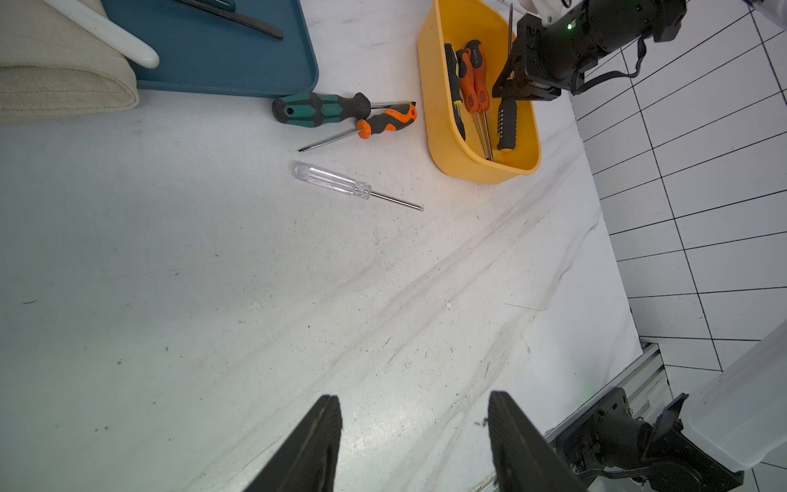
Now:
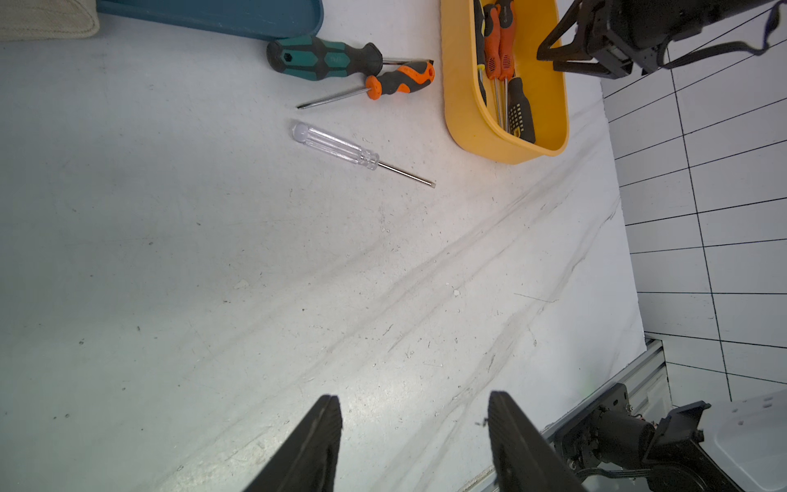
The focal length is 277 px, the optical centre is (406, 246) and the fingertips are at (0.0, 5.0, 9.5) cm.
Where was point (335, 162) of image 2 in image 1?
[333, 194]
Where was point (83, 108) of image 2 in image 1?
[124, 165]
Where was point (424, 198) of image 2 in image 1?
[414, 220]
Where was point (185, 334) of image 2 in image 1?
[206, 352]
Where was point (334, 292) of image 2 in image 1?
[336, 310]
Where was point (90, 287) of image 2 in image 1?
[127, 314]
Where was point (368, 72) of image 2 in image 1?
[358, 117]
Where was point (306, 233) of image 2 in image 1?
[309, 258]
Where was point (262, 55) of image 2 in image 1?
[268, 111]
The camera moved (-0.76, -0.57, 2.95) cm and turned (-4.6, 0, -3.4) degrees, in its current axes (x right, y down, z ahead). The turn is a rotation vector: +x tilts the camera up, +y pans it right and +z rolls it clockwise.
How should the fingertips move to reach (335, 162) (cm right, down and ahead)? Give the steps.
Same point in image 1: (333, 194)
Lens distortion: small
Corrected for the turn = (333, 194) rotated by (4.6, 0, 3.4) degrees = (336, 166)
Disparity in y = 166 − 162 = 4 px, too small to triangulate
Depth by eye ≈ 24.7 cm
Right of the camera ≈ -6.4 cm
Down from the camera ≈ -7.1 cm
Offset = (right, down, depth) − fingertips = (-6.4, -7.1, 24.7) − (0.0, 5.0, 9.5) = (-6.4, -12.1, 15.2) cm
Between the fingers? no
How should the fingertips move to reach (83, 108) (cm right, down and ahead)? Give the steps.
Same point in image 1: (124, 165)
Lens distortion: small
Corrected for the turn = (124, 165) rotated by (4.6, 0, 3.4) degrees = (122, 123)
Disparity in x = 122 − 83 = 39 px
Pixels from centre = 122 − 406 = -284 px
Depth = (focal length × move right − pixels from centre × move ahead) / disparity = (277 × (-0.76) − (-284) × 2.95) / 39 = (-210.52 − (-837.8)) / 39 = 627.28 / 39 = 16.1 cm
Right of the camera ≈ -18.8 cm
Down from the camera ≈ -7.6 cm
Offset = (right, down, depth) − fingertips = (-18.8, -7.6, 16.1) − (0.0, 5.0, 9.5) = (-18.8, -12.6, 6.6) cm
Between the fingers? no
